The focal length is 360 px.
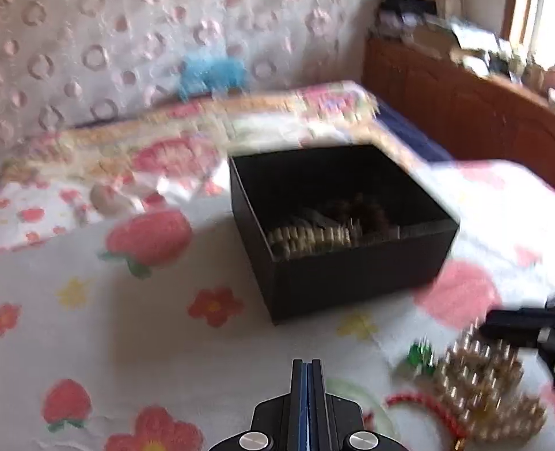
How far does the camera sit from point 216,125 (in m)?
1.183

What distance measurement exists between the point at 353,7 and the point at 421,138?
1.273m

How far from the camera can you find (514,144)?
47.80 inches

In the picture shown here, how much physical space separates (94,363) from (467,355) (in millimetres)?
229

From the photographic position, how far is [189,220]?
0.982 ft

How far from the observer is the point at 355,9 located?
187.3 centimetres

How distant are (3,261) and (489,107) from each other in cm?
166.6

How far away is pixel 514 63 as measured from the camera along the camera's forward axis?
137.8cm

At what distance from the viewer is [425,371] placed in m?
0.182

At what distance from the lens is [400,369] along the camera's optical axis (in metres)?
0.186

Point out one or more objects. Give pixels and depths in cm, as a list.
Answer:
- bedspread (89,329): 20.8 cm

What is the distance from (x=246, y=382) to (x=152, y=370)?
0.186 feet

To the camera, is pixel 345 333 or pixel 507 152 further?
pixel 507 152

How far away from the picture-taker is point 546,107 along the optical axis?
1025mm

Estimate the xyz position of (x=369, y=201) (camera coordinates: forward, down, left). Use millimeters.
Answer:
(276, -20, -73)

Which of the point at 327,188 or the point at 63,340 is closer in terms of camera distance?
the point at 63,340

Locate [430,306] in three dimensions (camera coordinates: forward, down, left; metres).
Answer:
(0.224, 0.054, -0.106)

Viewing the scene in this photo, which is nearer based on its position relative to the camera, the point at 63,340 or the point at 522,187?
the point at 63,340
